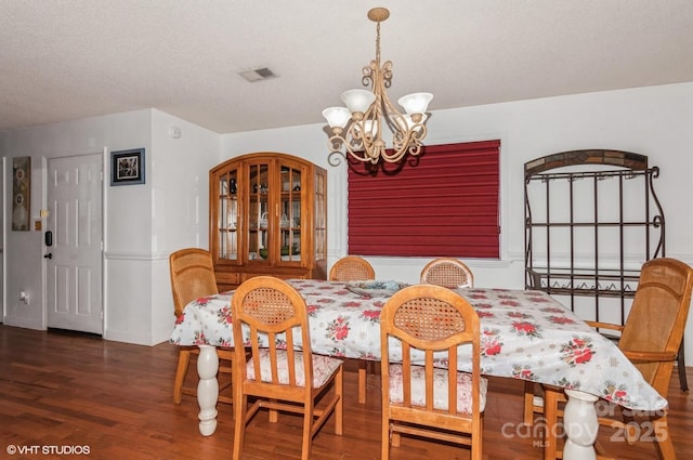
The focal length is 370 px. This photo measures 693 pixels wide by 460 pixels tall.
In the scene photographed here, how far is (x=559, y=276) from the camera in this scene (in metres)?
3.15

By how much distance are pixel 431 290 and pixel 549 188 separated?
2.57 metres

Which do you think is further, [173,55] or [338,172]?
[338,172]

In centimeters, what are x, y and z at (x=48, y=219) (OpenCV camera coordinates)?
(-333, -12, 414)

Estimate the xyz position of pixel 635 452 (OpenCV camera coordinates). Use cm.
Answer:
(144, 111, 185)

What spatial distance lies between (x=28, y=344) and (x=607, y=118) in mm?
5763

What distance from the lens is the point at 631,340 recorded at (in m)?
1.76

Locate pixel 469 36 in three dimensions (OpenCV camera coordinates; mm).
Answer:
(756, -1192, 2279)

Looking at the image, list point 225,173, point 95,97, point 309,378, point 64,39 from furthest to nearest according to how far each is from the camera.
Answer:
point 225,173, point 95,97, point 64,39, point 309,378

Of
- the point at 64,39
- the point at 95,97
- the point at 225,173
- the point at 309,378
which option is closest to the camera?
the point at 309,378

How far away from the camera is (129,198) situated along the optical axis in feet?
12.2

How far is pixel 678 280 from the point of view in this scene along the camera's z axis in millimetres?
1529

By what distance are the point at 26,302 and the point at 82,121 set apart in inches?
86.7

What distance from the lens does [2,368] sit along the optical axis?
2.98 metres

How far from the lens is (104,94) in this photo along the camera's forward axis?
3219mm

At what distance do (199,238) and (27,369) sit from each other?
1.85 m

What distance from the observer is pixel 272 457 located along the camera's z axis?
1.81 metres

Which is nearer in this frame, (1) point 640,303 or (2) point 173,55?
(1) point 640,303

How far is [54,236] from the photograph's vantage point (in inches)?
162

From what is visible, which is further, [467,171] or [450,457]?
[467,171]

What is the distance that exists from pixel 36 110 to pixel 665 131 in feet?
18.8

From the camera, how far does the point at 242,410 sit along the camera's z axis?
5.76 feet

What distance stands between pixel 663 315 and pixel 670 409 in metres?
1.20
